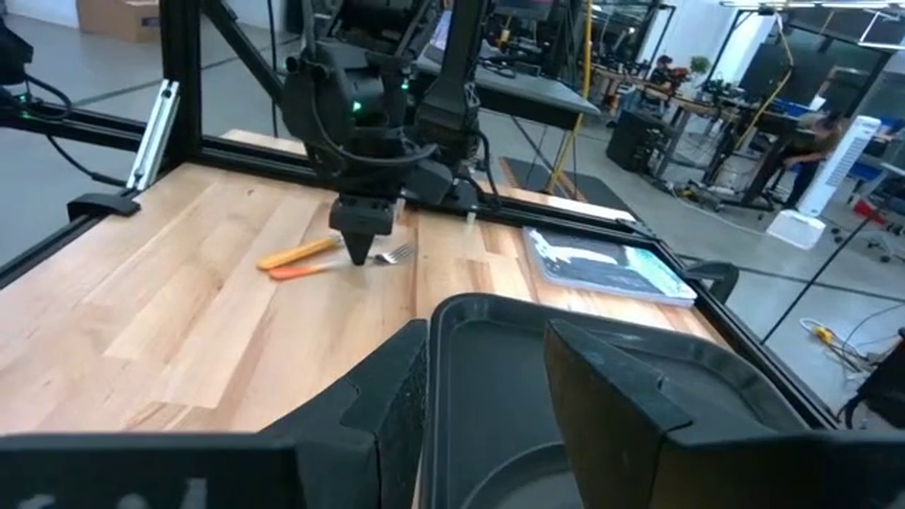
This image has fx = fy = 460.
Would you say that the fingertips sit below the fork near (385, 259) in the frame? Yes.
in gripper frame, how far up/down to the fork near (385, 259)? 13.7cm down.
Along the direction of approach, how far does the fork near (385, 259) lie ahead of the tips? 41.2cm.
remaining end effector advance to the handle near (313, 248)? 38.9cm.
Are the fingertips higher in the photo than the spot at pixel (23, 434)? Yes.
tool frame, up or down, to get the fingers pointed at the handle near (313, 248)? Down.
